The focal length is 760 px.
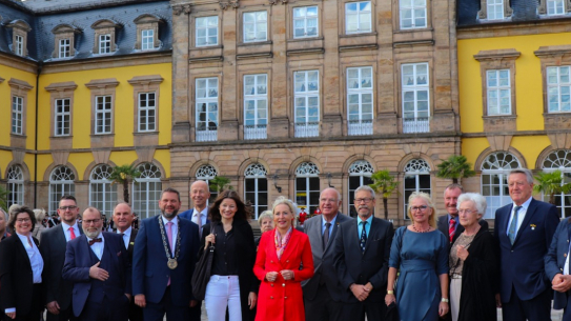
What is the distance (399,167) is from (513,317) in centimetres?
2587

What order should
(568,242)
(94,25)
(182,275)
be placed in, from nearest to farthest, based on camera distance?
(568,242) → (182,275) → (94,25)

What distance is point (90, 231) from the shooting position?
23.5 feet

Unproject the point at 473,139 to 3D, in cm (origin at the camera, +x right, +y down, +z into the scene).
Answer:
(780, -86, 3170)

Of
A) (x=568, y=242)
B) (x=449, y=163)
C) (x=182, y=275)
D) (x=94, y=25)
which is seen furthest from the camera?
(x=94, y=25)

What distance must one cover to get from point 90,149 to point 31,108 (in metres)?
3.84

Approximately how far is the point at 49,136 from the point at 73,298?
106ft

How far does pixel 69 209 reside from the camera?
7398 mm

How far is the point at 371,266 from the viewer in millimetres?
6810

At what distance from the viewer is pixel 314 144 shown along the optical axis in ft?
108

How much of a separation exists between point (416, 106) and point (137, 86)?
1338cm

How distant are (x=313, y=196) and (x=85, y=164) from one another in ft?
38.7

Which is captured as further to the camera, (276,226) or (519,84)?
(519,84)

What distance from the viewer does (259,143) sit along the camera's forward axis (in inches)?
1322

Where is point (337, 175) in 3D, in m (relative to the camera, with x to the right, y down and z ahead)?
(2.20, 0.63, 32.54)

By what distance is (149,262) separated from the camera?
278 inches

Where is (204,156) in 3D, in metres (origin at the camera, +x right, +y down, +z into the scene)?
(-3.66, -0.19, 34.30)

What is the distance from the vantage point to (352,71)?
32937 millimetres

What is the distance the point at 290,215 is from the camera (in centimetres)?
687

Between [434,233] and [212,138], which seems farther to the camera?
[212,138]

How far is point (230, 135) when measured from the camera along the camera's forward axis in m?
34.0

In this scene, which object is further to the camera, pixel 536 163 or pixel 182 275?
pixel 536 163

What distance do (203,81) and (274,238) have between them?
2859 centimetres
